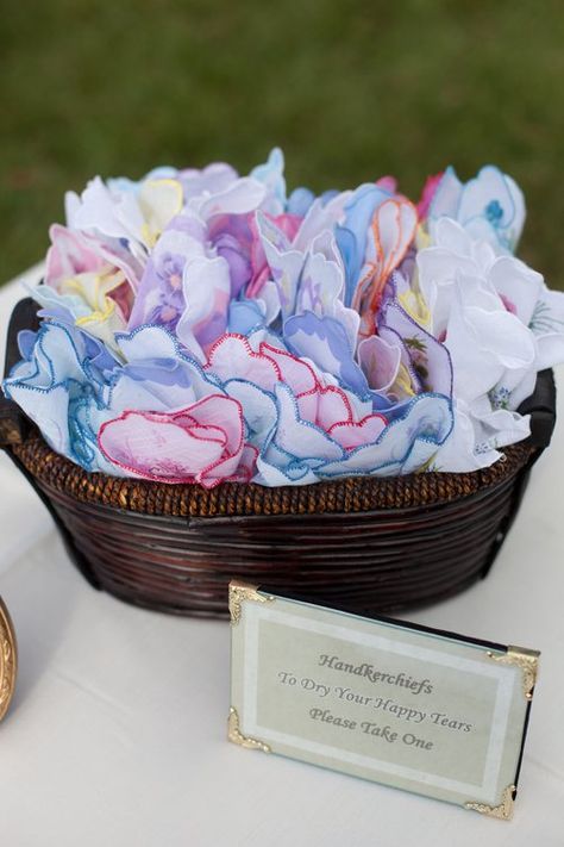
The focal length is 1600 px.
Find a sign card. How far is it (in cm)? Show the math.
Position in the image: (381, 698)
Edge pixels: (233, 653), (521, 743)
Size in pixels = sqrt((521 - 233)^2 + (743 - 653)^2) = 302 px
Actual size: about 17.8 cm
Distance from the camera = focal length * actual size / size in pixels = 1600 * 17.8 / 302 = 94.3 cm
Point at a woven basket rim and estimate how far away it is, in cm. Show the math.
Position in the image: (264, 496)
Edge pixels: (18, 464), (511, 478)
Size in pixels = sqrt((511 - 18)^2 + (478 - 464)^2) = 493 px
Actual size: about 29.9 cm
Distance from the camera = focal length * actual size / size in pixels = 1600 * 29.9 / 493 = 97.0 cm
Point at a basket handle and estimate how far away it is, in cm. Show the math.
Position in the image: (541, 410)
Edge pixels: (539, 448), (544, 371)
Size in pixels = sqrt((544 - 539)^2 + (448 - 371)^2) = 77 px
Actual size: about 4.9 cm
Distance from the camera = focal length * actual size / size in pixels = 1600 * 4.9 / 77 = 101.8 cm
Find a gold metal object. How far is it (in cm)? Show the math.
Position in the image: (496, 809)
Edge pixels: (467, 808), (513, 799)
Size in pixels = sqrt((513 - 467)^2 + (808 - 799)^2) = 47 px
Actual size: about 2.8 cm
Distance from the camera = focal length * actual size / size in pixels = 1600 * 2.8 / 47 = 95.3 cm
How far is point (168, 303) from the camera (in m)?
1.053
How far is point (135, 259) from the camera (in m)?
1.126
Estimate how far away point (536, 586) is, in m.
1.115
